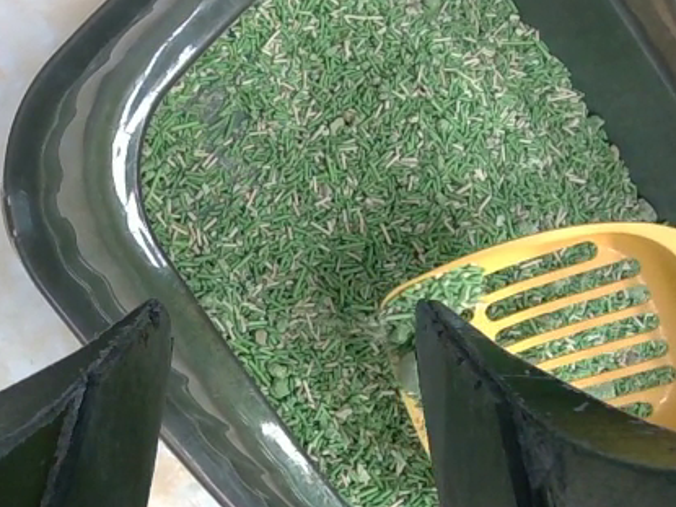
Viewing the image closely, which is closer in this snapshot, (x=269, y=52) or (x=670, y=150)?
(x=269, y=52)

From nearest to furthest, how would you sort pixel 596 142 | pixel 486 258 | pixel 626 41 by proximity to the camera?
pixel 486 258
pixel 626 41
pixel 596 142

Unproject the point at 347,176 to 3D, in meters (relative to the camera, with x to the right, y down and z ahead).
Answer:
(0.004, -0.034, 0.281)

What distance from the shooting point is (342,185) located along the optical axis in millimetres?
280

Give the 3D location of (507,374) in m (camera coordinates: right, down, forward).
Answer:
(0.026, 0.019, 0.101)

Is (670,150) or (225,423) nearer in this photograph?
(225,423)

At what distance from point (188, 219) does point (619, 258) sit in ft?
0.54

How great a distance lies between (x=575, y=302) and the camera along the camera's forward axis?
0.756ft

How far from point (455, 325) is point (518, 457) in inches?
1.79

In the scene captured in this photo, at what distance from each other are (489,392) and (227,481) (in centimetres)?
14.5

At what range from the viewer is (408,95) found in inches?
11.30

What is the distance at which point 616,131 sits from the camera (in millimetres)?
321

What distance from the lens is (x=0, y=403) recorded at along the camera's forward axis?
8.5 centimetres

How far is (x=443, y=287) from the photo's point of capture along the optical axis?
0.769ft

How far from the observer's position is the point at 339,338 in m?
0.28

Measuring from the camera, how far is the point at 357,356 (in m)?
0.28

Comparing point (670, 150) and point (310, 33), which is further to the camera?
point (670, 150)

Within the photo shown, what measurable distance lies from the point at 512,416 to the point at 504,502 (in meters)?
0.01

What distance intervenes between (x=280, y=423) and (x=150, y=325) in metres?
0.07

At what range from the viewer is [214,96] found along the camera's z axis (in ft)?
0.89

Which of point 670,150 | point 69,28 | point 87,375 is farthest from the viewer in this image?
point 670,150

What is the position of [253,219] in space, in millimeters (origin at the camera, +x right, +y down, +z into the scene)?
(-37, -15, 274)

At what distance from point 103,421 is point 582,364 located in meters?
0.19
